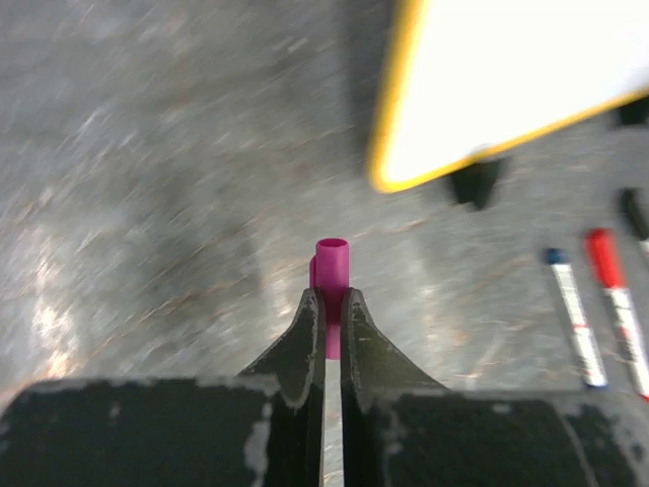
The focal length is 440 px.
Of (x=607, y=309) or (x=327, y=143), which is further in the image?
(x=607, y=309)

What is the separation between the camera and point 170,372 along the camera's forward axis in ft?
0.612

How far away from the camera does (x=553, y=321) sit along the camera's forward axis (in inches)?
10.85

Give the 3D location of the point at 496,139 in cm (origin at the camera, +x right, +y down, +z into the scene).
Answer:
(8.5, -5.1, 21.4)

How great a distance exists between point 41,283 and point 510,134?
0.715 feet

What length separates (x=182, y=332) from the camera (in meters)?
0.187

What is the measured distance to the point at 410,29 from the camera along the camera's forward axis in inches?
5.33

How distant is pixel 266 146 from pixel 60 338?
113 millimetres

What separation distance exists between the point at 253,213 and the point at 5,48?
0.106 m

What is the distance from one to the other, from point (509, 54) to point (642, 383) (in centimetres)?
27.1

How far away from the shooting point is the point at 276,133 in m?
0.200

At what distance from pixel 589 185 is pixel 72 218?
0.978ft

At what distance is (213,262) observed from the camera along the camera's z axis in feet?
0.628

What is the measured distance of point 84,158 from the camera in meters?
0.171

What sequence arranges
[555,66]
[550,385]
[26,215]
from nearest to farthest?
1. [26,215]
2. [555,66]
3. [550,385]

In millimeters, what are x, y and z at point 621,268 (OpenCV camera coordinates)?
(211, 18, 301)

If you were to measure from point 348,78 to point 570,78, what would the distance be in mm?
108

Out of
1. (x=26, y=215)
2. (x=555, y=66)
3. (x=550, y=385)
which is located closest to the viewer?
(x=26, y=215)

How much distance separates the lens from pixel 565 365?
11.09 inches

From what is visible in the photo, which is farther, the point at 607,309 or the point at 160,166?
the point at 607,309

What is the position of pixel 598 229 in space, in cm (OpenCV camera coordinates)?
(18.2, -0.9, 28.2)

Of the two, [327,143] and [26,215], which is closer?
[26,215]

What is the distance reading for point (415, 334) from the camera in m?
0.234
